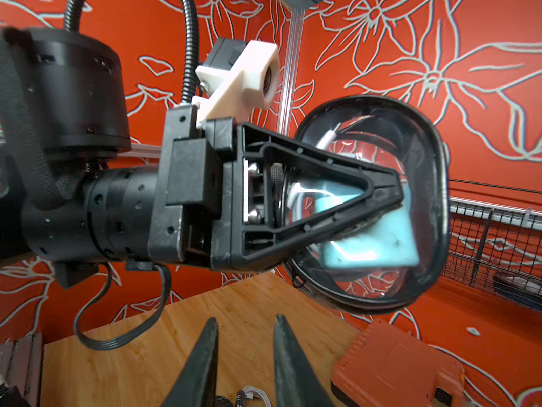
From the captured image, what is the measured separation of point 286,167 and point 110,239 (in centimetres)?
11.6

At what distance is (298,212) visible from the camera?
13.7 centimetres

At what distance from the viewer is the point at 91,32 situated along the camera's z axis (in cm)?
43.7

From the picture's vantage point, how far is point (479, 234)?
549 millimetres

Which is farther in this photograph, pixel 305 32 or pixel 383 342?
pixel 305 32

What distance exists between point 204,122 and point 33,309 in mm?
683

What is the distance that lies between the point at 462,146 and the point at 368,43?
0.359 m

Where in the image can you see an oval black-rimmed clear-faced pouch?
(382, 282)

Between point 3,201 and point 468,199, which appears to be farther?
point 468,199

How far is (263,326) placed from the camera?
65.4cm

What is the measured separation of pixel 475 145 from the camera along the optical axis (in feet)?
1.780

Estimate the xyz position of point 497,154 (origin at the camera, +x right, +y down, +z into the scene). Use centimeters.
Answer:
(46.0, -9.4, 52.0)

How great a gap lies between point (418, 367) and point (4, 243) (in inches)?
27.86

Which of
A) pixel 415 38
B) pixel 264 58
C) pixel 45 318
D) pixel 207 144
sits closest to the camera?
pixel 207 144

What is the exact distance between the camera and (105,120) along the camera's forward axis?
0.135m

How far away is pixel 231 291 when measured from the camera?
783 mm

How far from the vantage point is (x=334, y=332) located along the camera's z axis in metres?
0.684

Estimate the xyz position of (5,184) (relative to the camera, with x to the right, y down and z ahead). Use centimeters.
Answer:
(-17.0, -1.1, 12.7)
